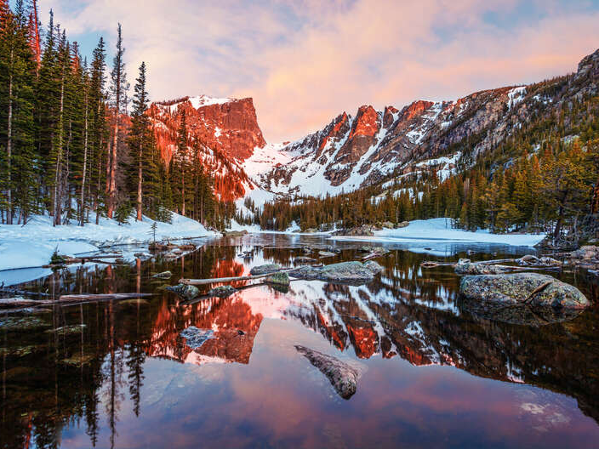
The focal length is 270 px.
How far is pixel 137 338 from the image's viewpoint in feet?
20.8

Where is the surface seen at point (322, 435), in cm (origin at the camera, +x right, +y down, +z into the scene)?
(29, 265, 336)

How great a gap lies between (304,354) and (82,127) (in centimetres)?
3436

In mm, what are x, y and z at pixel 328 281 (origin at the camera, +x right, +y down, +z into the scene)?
(1497, 2856, 13282)

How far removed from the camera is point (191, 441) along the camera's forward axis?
3.30 m

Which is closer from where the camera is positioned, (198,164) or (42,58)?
(42,58)

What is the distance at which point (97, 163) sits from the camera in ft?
107

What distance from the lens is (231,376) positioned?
498 cm

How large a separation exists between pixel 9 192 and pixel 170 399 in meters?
27.0

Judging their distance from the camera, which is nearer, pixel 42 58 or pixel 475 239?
pixel 42 58

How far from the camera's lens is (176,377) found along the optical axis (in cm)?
491

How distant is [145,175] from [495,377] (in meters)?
43.0

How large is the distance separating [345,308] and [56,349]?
23.7 feet

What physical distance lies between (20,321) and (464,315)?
12202 mm

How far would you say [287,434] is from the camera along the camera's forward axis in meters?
3.41

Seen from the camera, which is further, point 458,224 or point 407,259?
point 458,224

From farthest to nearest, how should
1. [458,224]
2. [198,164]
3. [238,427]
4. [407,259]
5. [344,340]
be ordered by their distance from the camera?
[458,224] > [198,164] > [407,259] > [344,340] > [238,427]

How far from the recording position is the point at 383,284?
1238cm

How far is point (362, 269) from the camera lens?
14.6 m

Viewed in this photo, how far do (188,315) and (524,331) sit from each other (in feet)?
29.7

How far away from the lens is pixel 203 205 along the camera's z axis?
65.0 metres

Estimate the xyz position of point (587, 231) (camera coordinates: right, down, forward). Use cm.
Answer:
(2994, 75, 2655)

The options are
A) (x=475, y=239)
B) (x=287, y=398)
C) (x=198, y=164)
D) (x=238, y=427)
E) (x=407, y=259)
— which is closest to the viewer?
(x=238, y=427)
